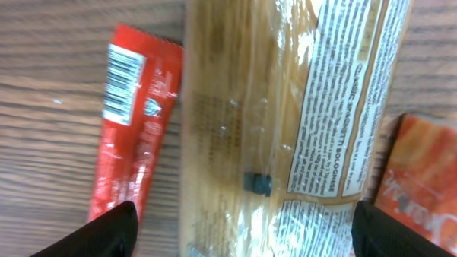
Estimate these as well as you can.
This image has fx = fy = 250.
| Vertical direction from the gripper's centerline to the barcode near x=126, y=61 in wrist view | Up |
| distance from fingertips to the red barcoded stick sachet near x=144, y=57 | 77 millimeters |
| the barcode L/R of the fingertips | Left |
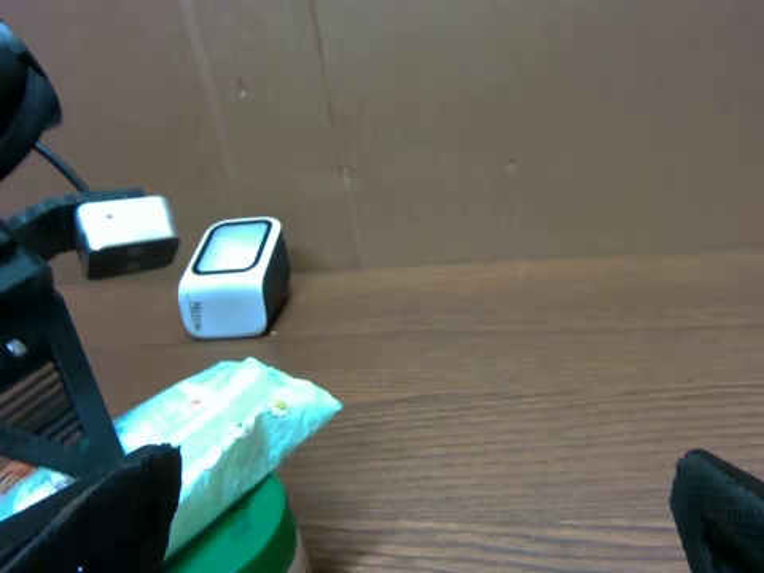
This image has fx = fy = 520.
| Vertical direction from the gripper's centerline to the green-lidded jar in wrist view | Down |
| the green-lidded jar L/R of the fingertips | Left |
